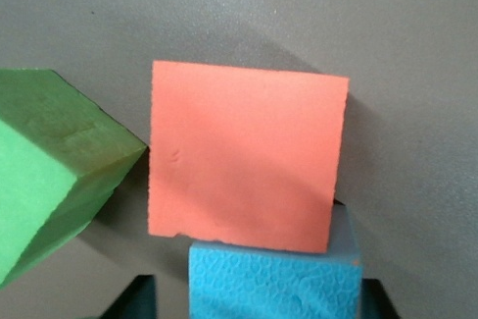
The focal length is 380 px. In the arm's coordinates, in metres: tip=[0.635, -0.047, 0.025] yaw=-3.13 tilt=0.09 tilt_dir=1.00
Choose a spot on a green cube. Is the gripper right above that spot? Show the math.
Green cube: at (35, 171)
Where the gripper would land: (258, 300)
Offset right in the picture ≈ -0.071 m
Offset up in the picture ≈ 0.064 m
Picture right, in the arm's axes = (cos(yaw), sin(yaw)) = (cos(-3.13), sin(-3.13)) = (-1.000, -0.012)
Picture up, in the arm's axes = (-sin(yaw), cos(yaw)) = (0.012, -1.000)
Move = offset right × picture right + offset up × picture up = -0.071 × (-1.000, -0.012) + 0.064 × (0.012, -1.000) = (0.072, -0.063) m
Target = tip + move = (0.635, -0.047) + (0.072, -0.063) = (0.707, -0.110) m
Length of the move = √(0.072² + (-0.063)²) = 0.096 m
Lined up (within 0.02 m)? 0.096 ≥ 0.02, so no
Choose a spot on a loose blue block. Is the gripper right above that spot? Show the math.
Loose blue block: at (274, 313)
Where the gripper would land: (258, 300)
Offset right in the picture ≈ 0.009 m
Offset up in the picture ≈ 0.012 m (measured parallel to the ground, though from here the point appears below the landing spot)
Picture right, in the arm's axes = (cos(yaw), sin(yaw)) = (cos(-3.13), sin(-3.13)) = (-1.000, -0.012)
Picture up, in the arm's axes = (-sin(yaw), cos(yaw)) = (0.012, -1.000)
Move = offset right × picture right + offset up × picture up = 0.009 × (-1.000, -0.012) + 0.012 × (0.012, -1.000) = (-0.009, -0.012) m
Target = tip + move = (0.635, -0.047) + (-0.009, -0.012) = (0.626, -0.059) m
Length of the move = √((-0.009)² + (-0.012)²) = 0.015 m
Lined up (within 0.02 m)? 0.015 < 0.02, so yes
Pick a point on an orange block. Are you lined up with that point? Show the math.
Orange block: at (244, 156)
Where the gripper would land: (258, 300)
Offset right in the picture ≈ 0.001 m
Offset up in the picture ≈ 0.068 m
Picture right, in the arm's axes = (cos(yaw), sin(yaw)) = (cos(-3.13), sin(-3.13)) = (-1.000, -0.012)
Picture up, in the arm's axes = (-sin(yaw), cos(yaw)) = (0.012, -1.000)
Move = offset right × picture right + offset up × picture up = 0.001 × (-1.000, -0.012) + 0.068 × (0.012, -1.000) = (0.000, -0.068) m
Target = tip + move = (0.635, -0.047) + (0.000, -0.068) = (0.635, -0.115) m
Length of the move = √(0.000² + (-0.068)²) = 0.068 m
Lined up (within 0.02 m)? 0.068 ≥ 0.02, so no
